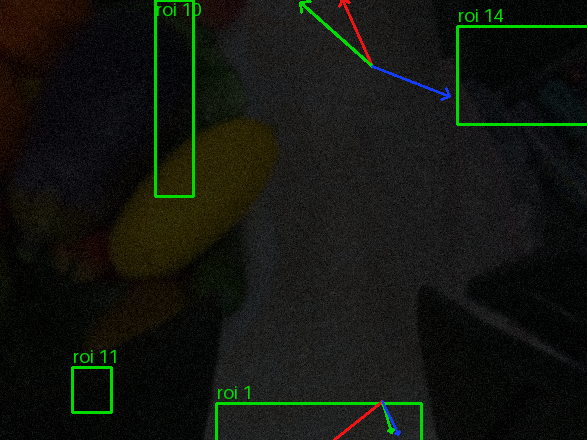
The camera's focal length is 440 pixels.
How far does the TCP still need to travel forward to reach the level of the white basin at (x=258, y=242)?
4.0 inches
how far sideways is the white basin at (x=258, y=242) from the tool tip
1.7 inches left
